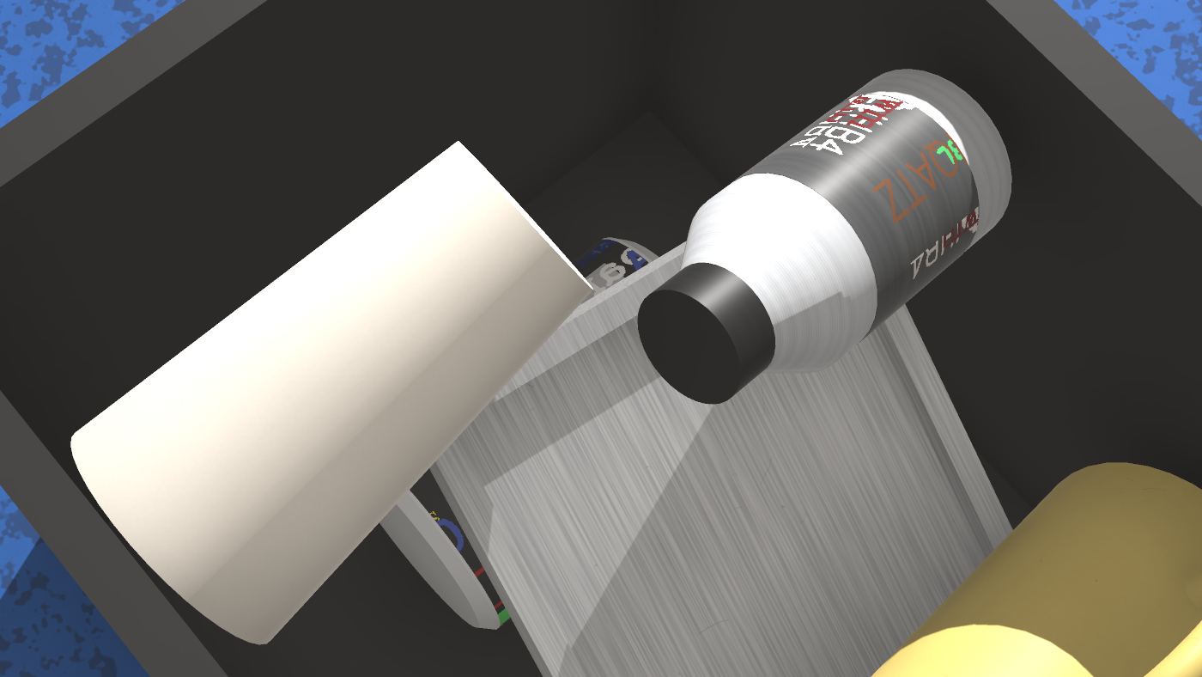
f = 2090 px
closer one (pixel column 624, row 619, pixel column 484, row 647): pixel column 624, row 619
lens-to-bottle at pixel column 828, row 236 distance (meters): 0.48
farther one between the cup at pixel column 327, row 395 and pixel column 954, row 478: pixel column 954, row 478
pixel column 950, row 581 distance from lens (meters): 0.57
pixel column 489, row 605 range from camera (meters): 0.61
deeper of pixel column 7, row 500 and pixel column 1168, row 588: pixel column 7, row 500
dist the cup at pixel column 327, row 395 to the bottle at pixel column 828, row 236 (meters): 0.12
